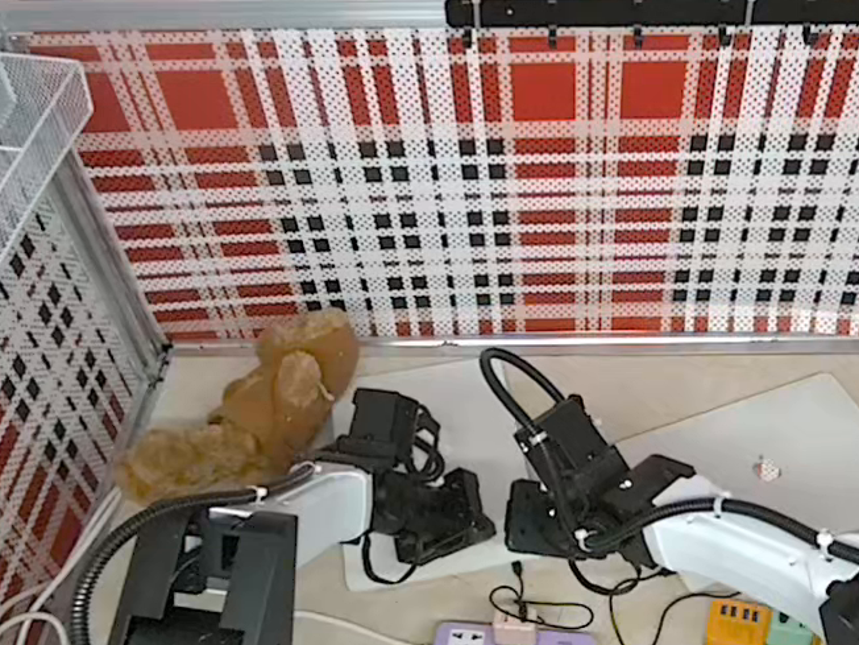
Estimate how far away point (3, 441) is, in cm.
96.7
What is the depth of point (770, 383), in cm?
118.7
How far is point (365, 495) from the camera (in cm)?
77.2
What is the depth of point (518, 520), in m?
0.891
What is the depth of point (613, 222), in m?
1.157
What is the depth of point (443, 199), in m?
1.113
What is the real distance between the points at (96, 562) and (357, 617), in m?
0.475
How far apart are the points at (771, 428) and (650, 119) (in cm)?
37.7
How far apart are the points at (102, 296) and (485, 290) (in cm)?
45.8
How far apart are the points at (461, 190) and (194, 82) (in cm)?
29.8
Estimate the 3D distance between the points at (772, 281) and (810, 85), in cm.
28.3
